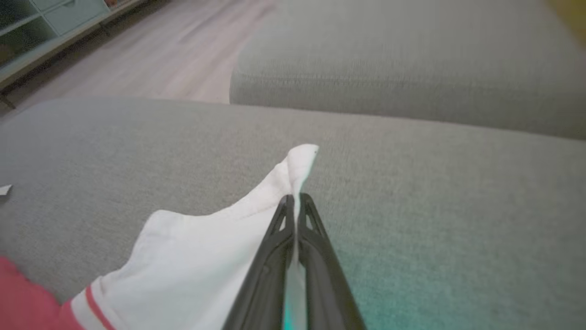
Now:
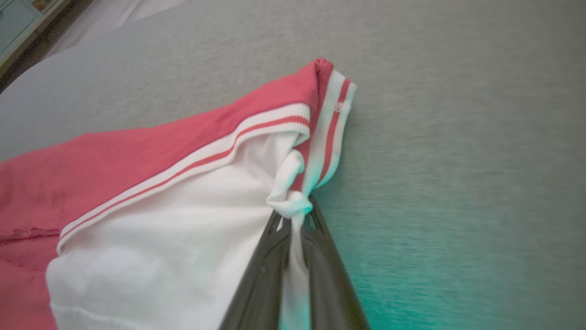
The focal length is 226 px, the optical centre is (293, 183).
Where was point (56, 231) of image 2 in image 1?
out of view
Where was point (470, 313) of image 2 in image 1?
out of view
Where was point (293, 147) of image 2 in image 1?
moved
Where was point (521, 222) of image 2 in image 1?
out of view
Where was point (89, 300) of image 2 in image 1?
out of view
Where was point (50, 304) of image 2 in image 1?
out of view
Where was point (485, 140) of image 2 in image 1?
out of view
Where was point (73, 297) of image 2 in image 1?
out of view
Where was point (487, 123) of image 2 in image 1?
out of view
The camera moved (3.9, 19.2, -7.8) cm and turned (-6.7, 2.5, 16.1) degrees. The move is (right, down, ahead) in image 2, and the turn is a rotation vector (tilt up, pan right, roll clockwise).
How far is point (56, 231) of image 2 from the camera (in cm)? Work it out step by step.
Same point in image 1: out of view, so can't triangulate
Depth by eye ≈ 14.7 cm
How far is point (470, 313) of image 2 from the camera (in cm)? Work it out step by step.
Same point in image 1: out of view, so can't triangulate
Depth by eye ≈ 8.5 cm
